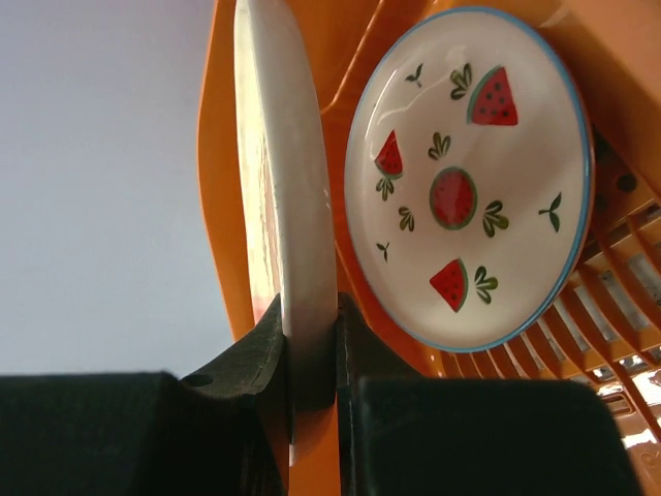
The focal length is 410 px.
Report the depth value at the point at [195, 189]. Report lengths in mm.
456 mm
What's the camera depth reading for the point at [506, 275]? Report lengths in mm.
225 mm
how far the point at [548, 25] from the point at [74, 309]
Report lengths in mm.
599 mm
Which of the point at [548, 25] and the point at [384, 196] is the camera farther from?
The point at [384, 196]
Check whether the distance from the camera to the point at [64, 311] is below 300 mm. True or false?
False
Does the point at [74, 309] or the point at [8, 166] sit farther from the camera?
The point at [74, 309]
